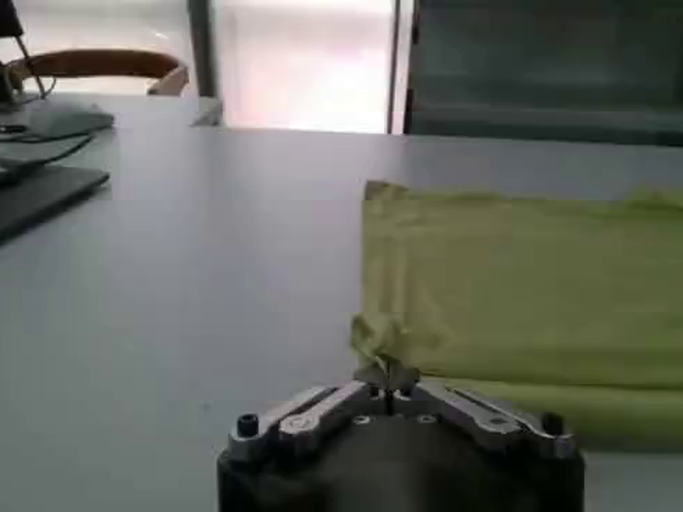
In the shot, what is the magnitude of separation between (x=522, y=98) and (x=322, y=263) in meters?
1.135

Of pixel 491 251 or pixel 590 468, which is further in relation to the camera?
pixel 491 251

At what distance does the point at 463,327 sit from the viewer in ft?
0.890

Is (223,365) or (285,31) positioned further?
(285,31)

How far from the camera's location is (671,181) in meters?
0.522

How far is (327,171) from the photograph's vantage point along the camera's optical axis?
520 mm

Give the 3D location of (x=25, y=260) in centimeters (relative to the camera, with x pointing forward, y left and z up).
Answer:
(33.6, 22.7, -0.3)

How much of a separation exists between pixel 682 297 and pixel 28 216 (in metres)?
0.500

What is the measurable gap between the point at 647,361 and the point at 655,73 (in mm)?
1594

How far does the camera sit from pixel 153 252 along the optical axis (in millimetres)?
350

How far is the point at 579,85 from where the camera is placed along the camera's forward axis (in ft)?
4.692

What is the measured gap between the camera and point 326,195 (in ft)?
1.501

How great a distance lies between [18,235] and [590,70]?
1.622 metres

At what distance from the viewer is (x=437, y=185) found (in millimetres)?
488

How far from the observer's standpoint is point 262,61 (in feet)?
5.625

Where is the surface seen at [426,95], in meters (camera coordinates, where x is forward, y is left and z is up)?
(1.255, -0.234, 0.441)

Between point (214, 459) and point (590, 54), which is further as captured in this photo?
point (590, 54)
